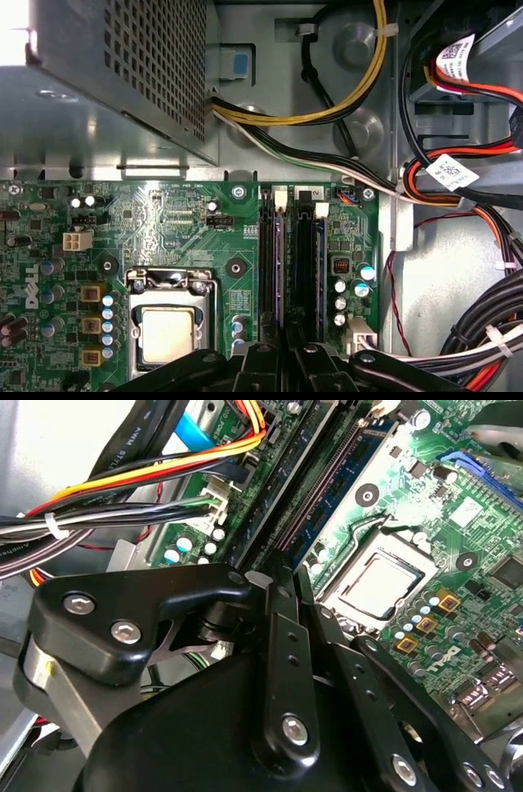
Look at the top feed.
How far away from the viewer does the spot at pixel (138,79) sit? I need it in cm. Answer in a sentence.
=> From the lens, the spot at pixel (138,79) is about 8.0 cm away.
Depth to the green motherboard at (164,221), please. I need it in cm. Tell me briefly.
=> The depth of the green motherboard at (164,221) is 18.7 cm.
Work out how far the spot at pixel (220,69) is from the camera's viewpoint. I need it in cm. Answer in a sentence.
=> Seen from the camera, the spot at pixel (220,69) lies at a depth of 19.6 cm.
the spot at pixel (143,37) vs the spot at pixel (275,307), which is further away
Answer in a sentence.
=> Between the spot at pixel (143,37) and the spot at pixel (275,307), the more distant from the lens is the spot at pixel (275,307).
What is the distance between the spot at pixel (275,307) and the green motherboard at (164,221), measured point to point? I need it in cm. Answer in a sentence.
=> The 3D distance between the spot at pixel (275,307) and the green motherboard at (164,221) comes to 7.9 cm.
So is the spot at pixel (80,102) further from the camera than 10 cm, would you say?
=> no
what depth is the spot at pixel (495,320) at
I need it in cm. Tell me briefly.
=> The spot at pixel (495,320) sits 13.0 cm from the camera.
